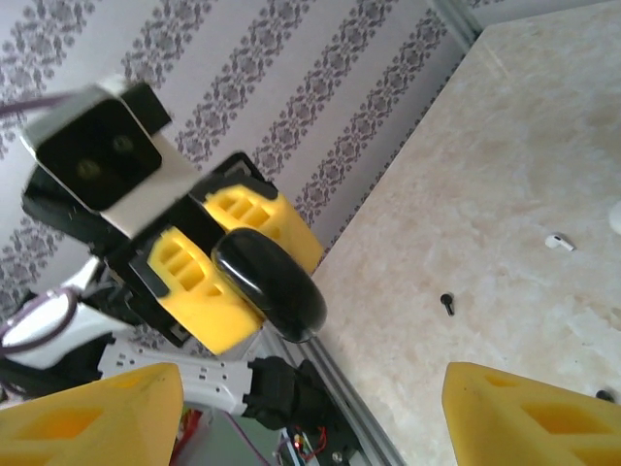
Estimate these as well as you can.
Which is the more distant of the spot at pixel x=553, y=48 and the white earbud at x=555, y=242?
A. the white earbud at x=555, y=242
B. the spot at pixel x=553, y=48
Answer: B
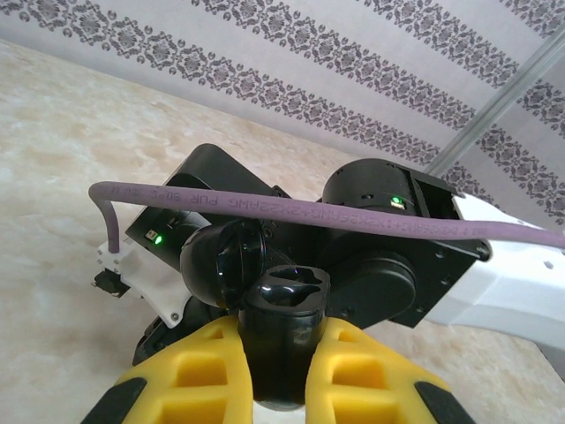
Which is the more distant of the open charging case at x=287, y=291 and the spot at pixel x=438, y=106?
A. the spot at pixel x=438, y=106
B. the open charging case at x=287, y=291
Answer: A
